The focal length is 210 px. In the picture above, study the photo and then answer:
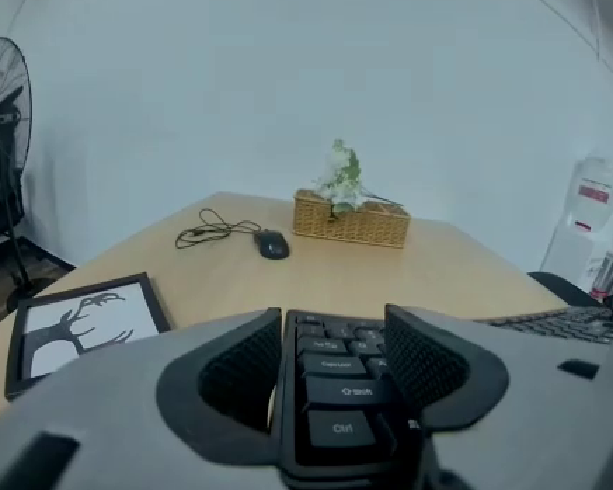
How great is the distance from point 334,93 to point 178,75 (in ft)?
2.034

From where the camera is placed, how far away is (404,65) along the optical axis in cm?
54.9

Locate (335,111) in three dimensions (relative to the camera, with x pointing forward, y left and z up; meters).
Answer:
(0.648, -0.099, 0.470)

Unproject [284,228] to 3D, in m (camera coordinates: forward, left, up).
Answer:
(0.564, 0.060, 0.044)

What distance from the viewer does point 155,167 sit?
766 mm

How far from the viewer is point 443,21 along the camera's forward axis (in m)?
0.440

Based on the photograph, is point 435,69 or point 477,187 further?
point 477,187

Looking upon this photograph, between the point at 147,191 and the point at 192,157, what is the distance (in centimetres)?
28.6

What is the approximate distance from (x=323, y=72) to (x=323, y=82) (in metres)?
0.037

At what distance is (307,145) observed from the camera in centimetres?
70.8

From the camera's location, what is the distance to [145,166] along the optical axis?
2.508 ft

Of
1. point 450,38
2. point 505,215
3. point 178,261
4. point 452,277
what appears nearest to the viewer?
point 178,261

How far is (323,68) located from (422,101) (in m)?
0.398

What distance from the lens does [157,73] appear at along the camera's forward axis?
593 millimetres

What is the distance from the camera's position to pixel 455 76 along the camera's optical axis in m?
0.543

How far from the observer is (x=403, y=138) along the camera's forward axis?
0.674m

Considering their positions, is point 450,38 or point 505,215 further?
point 505,215

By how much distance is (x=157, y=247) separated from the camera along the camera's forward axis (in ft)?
1.259

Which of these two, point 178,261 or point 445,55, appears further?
point 445,55

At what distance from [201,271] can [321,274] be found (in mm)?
210

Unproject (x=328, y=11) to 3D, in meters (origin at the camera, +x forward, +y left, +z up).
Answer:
(0.477, -0.061, 0.822)

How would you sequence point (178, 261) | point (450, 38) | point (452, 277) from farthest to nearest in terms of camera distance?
point (450, 38)
point (452, 277)
point (178, 261)

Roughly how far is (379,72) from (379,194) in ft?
1.531
